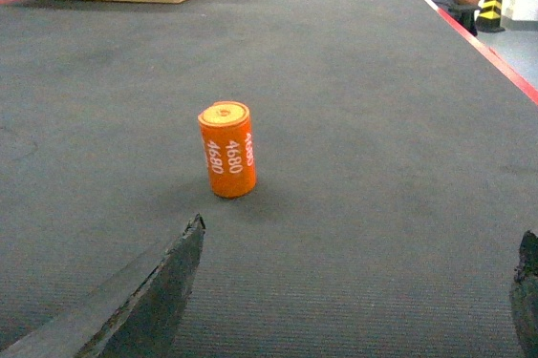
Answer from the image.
fingertip-to-orange battery distance: 25 cm
